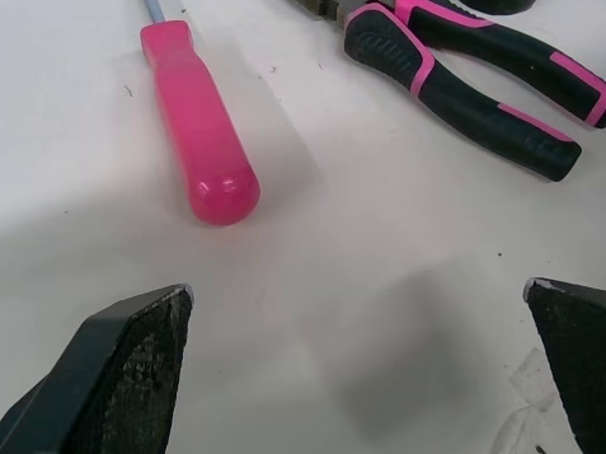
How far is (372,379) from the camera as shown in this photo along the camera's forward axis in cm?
12.7

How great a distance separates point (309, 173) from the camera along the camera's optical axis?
161 millimetres

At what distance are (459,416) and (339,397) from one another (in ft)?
0.101

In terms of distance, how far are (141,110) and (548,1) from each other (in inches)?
7.12

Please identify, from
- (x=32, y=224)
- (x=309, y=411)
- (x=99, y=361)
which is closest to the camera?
(x=99, y=361)

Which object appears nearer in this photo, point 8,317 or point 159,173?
point 8,317

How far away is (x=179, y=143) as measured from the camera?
149mm

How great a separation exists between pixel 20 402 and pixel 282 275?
0.085m

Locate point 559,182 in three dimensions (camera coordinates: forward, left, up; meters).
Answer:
(0.164, -0.086, 0.015)

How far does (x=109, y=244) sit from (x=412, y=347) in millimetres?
89

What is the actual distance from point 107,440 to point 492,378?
10.1cm

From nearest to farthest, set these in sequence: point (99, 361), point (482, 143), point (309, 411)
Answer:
point (99, 361) → point (309, 411) → point (482, 143)

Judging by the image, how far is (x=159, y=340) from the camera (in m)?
0.084

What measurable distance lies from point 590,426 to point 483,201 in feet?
0.295

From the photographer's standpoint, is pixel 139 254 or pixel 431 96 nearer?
pixel 139 254

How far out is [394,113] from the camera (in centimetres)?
17.7

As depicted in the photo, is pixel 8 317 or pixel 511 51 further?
pixel 511 51

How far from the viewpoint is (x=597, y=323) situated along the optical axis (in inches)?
3.05

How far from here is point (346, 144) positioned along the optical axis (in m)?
0.168

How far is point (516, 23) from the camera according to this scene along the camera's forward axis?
0.214m

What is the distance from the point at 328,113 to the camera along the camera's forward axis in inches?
6.91

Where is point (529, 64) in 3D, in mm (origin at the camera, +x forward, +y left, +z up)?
(185, -85, 61)

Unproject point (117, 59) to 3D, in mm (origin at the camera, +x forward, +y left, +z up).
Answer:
(183, 67, 60)
